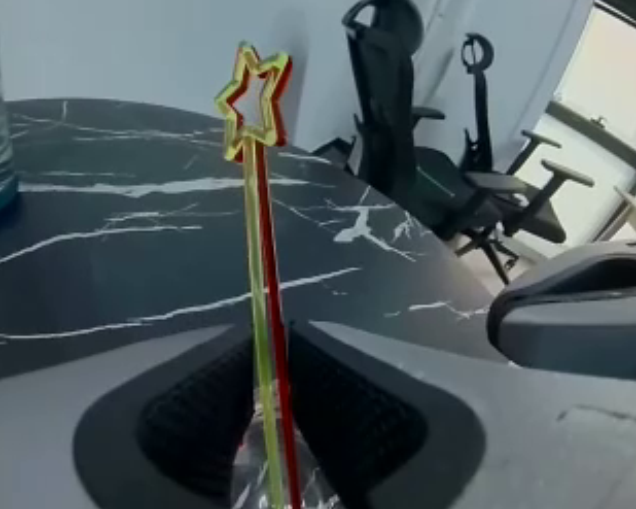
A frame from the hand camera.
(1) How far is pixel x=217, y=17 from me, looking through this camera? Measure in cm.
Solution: 61.4 cm
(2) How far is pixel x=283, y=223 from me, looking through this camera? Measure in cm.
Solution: 31.8 cm
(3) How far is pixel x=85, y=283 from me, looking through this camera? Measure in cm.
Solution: 19.2 cm
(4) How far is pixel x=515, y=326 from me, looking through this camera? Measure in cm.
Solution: 11.5 cm
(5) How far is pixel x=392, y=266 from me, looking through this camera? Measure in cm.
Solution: 33.2 cm
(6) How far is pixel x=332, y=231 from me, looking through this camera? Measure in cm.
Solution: 33.7 cm
